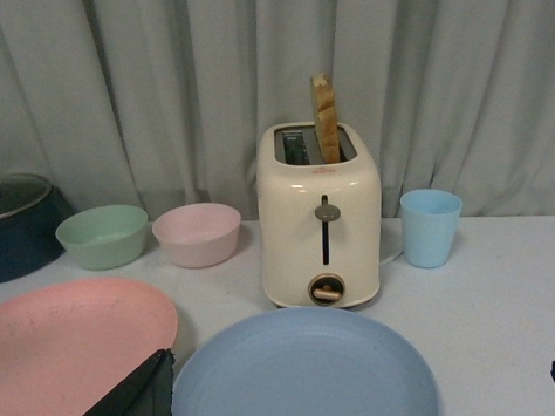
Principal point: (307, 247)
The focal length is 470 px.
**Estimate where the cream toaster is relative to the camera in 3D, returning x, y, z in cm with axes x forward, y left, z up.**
44.4, -1.1, 3.8

